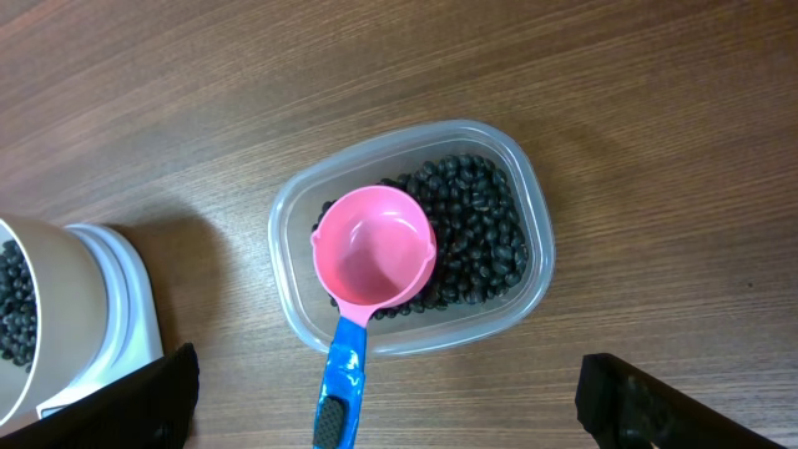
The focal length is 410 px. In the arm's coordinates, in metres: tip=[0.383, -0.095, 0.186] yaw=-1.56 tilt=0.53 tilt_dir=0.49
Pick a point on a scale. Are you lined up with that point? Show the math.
Scale: at (131, 349)
Where the gripper would land: (464, 291)
Gap right in the image ≈ -0.288 m
Gap up in the image ≈ -0.065 m
Image right, in the arm's axes = (cos(yaw), sin(yaw)) = (cos(-1.56), sin(-1.56)) = (0.011, -1.000)
Image up, in the arm's axes = (-sin(yaw), cos(yaw)) = (1.000, 0.011)
Move = gap right × image right + gap up × image up = -0.288 × (0.011, -1.000) + (-0.065) × (1.000, 0.011) = (-0.068, 0.287) m
Goal = tip + move = (0.383, -0.095) + (-0.068, 0.287) = (0.315, 0.192) m
Length of the move = √((-0.068)² + 0.287²) = 0.295 m
Lined up (within 0.02 m)? 0.295 ≥ 0.02, so no
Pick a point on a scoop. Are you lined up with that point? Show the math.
Scoop: at (372, 238)
Where the gripper would land: (464, 291)
Gap right in the image ≈ -0.061 m
Gap up in the image ≈ 0.032 m
Image right, in the arm's axes = (cos(yaw), sin(yaw)) = (cos(-1.56), sin(-1.56)) = (0.011, -1.000)
Image up, in the arm's axes = (-sin(yaw), cos(yaw)) = (1.000, 0.011)
Move = gap right × image right + gap up × image up = -0.061 × (0.011, -1.000) + 0.032 × (1.000, 0.011) = (0.031, 0.061) m
Goal = tip + move = (0.383, -0.095) + (0.031, 0.061) = (0.414, -0.034) m
Length of the move = √(0.031² + 0.061²) = 0.068 m
Lined up (within 0.02 m)? 0.068 ≥ 0.02, so no
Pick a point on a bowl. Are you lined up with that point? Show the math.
Bowl: at (62, 266)
Where the gripper would land: (464, 291)
Gap right in the image ≈ -0.289 m
Gap up in the image ≈ 0.010 m
Image right, in the arm's axes = (cos(yaw), sin(yaw)) = (cos(-1.56), sin(-1.56)) = (0.011, -1.000)
Image up, in the arm's axes = (-sin(yaw), cos(yaw)) = (1.000, 0.011)
Move = gap right × image right + gap up × image up = -0.289 × (0.011, -1.000) + 0.010 × (1.000, 0.011) = (0.007, 0.289) m
Goal = tip + move = (0.383, -0.095) + (0.007, 0.289) = (0.390, 0.194) m
Length of the move = √(0.007² + 0.289²) = 0.289 m
Lined up (within 0.02 m)? 0.289 ≥ 0.02, so no
